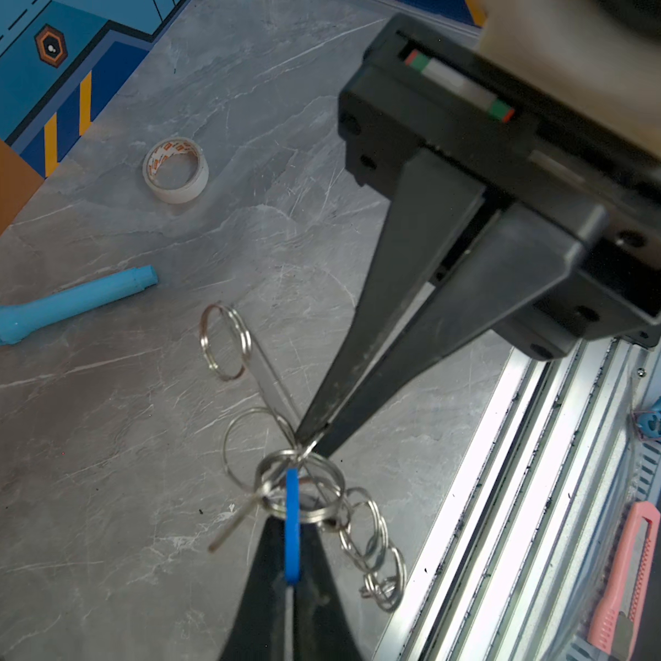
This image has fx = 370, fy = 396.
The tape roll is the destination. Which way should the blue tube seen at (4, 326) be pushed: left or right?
right
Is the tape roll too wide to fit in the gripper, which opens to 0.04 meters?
yes
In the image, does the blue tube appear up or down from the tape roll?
down
